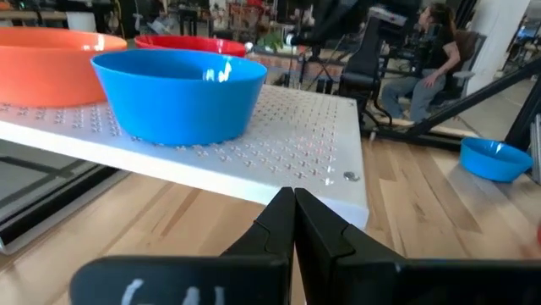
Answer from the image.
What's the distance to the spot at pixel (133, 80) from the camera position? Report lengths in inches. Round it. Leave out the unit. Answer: 6
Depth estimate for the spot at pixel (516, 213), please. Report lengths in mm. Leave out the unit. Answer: 462
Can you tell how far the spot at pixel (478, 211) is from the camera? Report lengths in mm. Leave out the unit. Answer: 452
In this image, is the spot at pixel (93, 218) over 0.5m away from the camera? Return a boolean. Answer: False
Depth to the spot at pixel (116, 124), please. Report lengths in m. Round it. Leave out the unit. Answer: 0.21
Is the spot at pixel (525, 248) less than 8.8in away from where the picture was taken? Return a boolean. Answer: False
